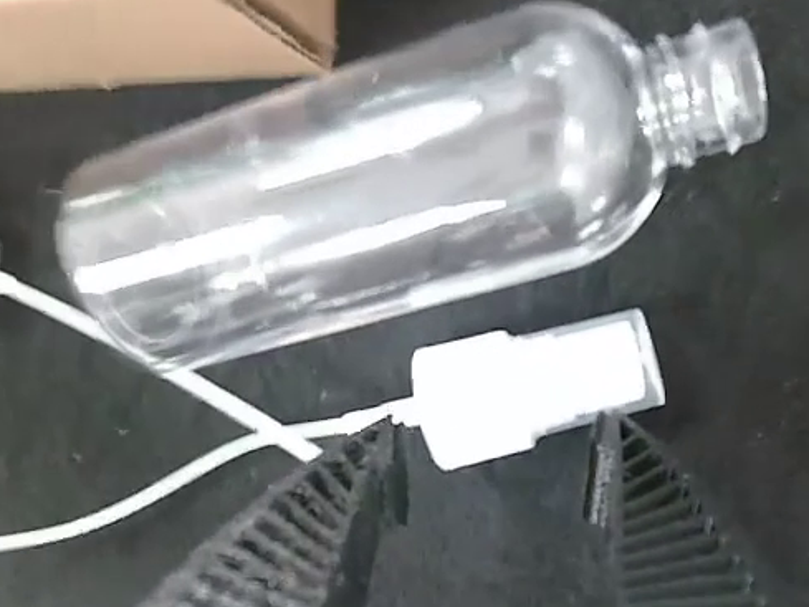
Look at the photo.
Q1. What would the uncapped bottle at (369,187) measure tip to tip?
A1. 113 millimeters.

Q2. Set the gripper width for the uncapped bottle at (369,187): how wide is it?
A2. 41 millimeters.

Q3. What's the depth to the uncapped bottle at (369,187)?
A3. 120 millimeters.

